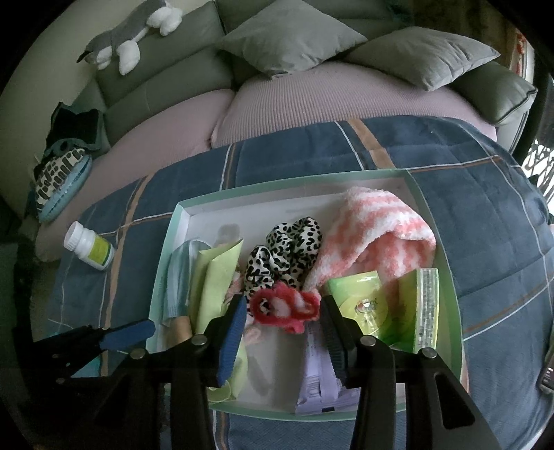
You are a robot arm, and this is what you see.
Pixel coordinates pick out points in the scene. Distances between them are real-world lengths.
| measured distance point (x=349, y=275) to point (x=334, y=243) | 2.8 centimetres |
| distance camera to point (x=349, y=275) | 15.4 centimetres |
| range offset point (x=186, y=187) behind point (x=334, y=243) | 15.6 centimetres |
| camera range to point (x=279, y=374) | 16.3 centimetres |
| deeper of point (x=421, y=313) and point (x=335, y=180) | Point (x=335, y=180) |
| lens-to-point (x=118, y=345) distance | 12.6 centimetres |
